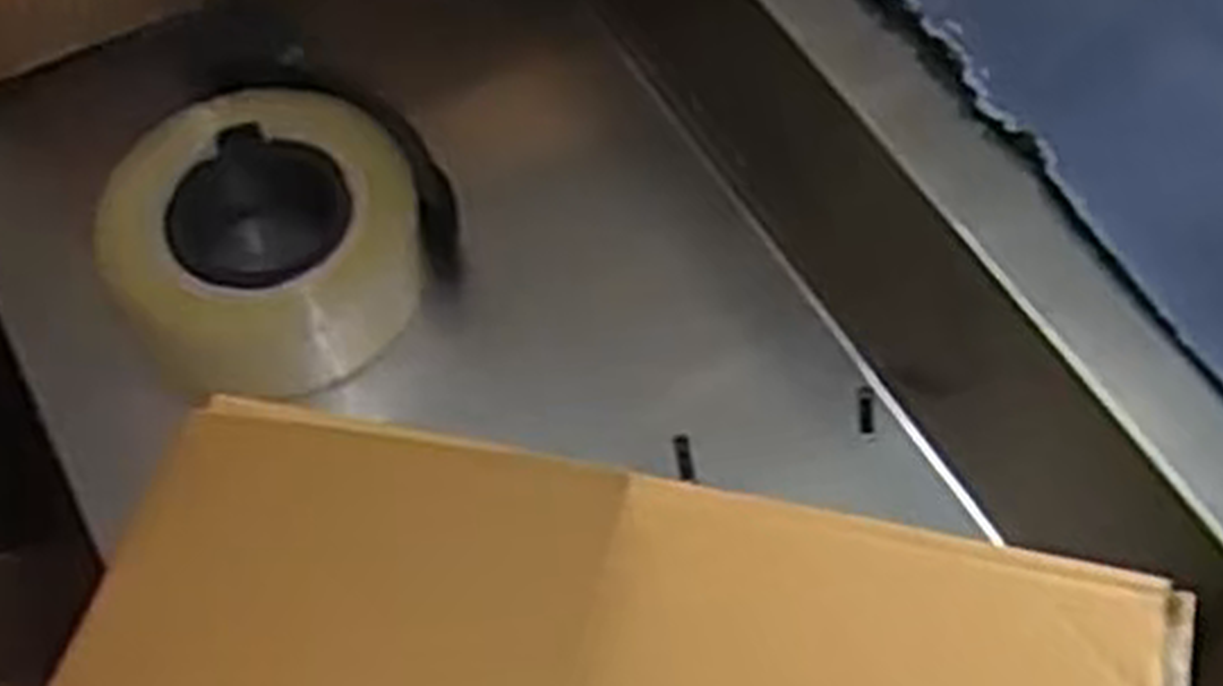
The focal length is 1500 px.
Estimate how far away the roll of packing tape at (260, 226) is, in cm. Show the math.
Edges: (94, 244), (424, 246)
Real size ≈ 13.8 cm
Apparent size = √((424 - 94)² + (246 - 244)²) = 330 px
Distance = focal length × real size / apparent size = 1500 × 13.8 / 330 = 62.7 cm
